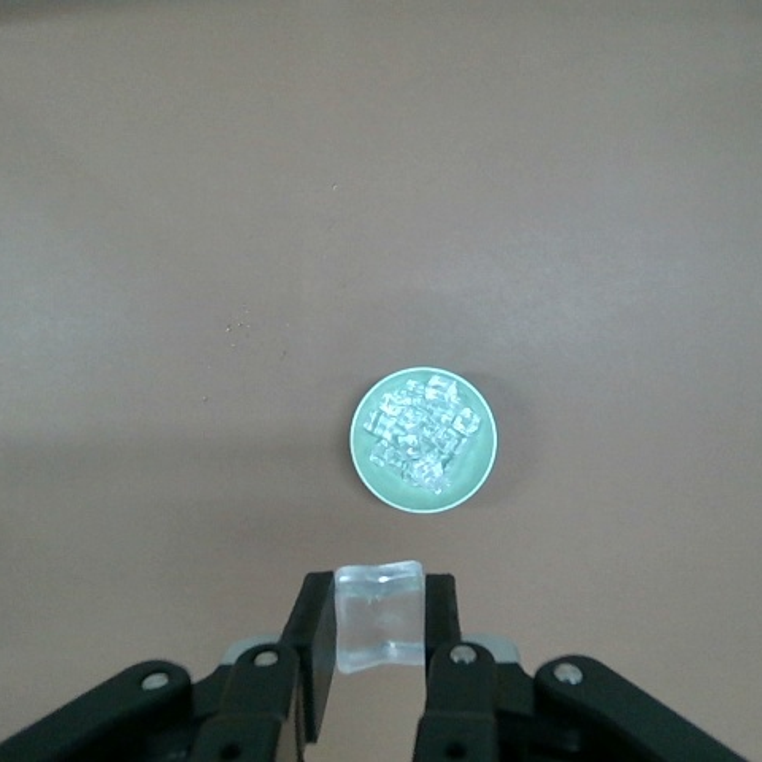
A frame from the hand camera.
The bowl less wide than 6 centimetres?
No.
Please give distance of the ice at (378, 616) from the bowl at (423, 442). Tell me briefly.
Straight-line distance, the ice to the bowl: 44.3 centimetres.
